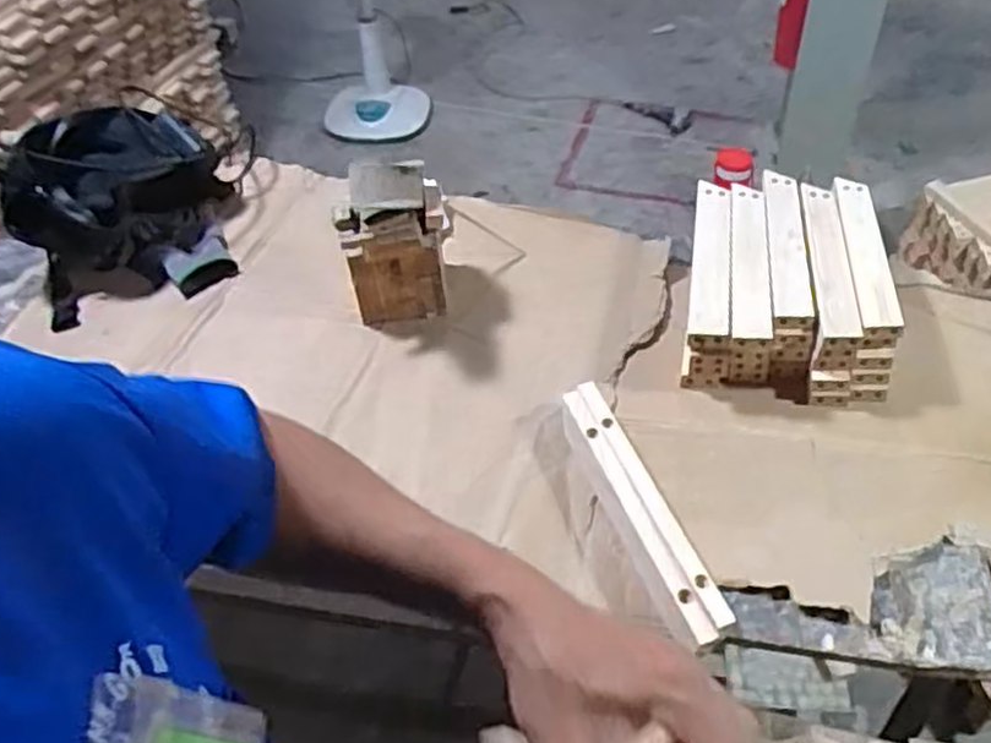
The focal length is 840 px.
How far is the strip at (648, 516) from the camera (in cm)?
82.0
